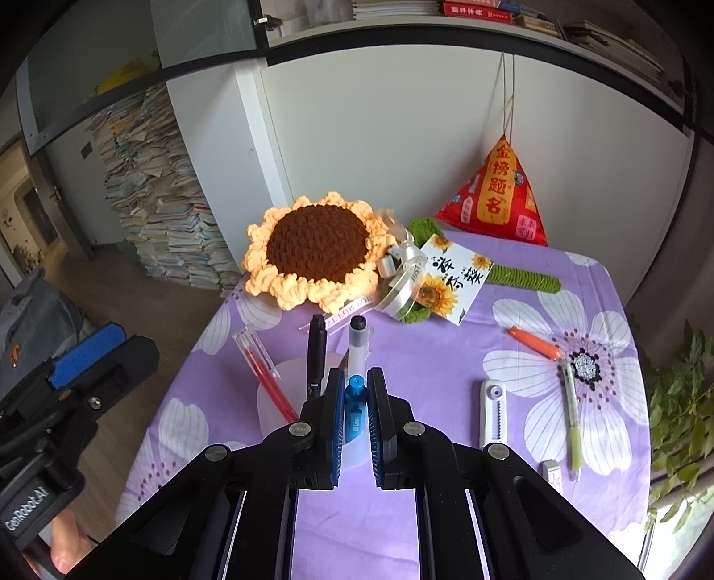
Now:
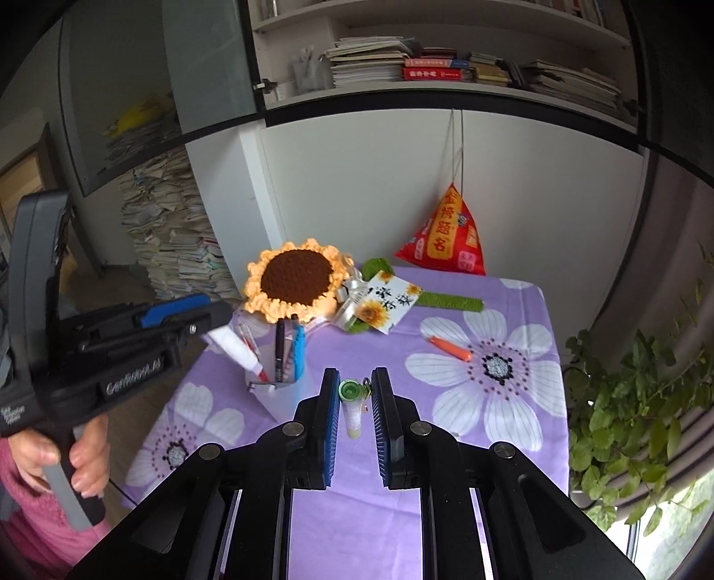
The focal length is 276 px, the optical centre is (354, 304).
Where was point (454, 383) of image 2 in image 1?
[544, 392]
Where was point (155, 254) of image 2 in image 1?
[142, 228]
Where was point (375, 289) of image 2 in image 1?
[431, 260]
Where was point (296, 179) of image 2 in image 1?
[305, 126]
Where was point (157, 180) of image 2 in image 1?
[140, 144]
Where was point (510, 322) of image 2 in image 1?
[587, 308]
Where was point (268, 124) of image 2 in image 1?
[270, 62]
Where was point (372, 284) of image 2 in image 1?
[427, 253]
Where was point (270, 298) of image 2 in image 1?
[283, 273]
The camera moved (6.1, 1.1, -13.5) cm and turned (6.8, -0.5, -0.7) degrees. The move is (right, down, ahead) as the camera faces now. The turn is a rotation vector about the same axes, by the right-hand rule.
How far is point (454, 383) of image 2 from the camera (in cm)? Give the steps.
In image 1: (544, 392)
Lens distortion: too large to triangulate
Estimated depth ≈ 34.5 cm
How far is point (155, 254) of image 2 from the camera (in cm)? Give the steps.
In image 1: (142, 228)
Lens distortion: too large to triangulate
Estimated depth ≈ 120.7 cm
